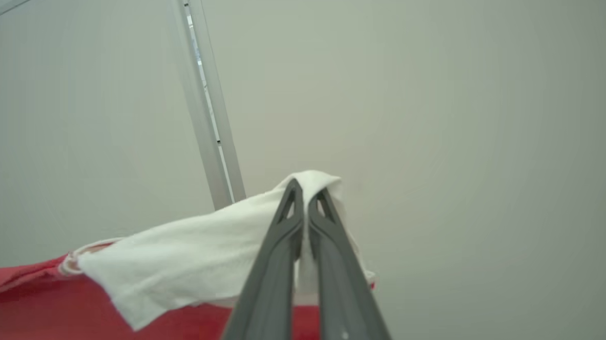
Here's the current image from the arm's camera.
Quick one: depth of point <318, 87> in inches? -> Close to 15.7 inches.
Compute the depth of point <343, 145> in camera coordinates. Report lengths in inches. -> Roughly 16.3 inches.
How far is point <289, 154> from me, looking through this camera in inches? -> Somewhere near 16.8 inches.
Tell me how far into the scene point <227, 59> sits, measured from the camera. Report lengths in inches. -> Close to 16.0 inches.
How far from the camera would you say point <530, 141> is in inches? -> Close to 15.0 inches.
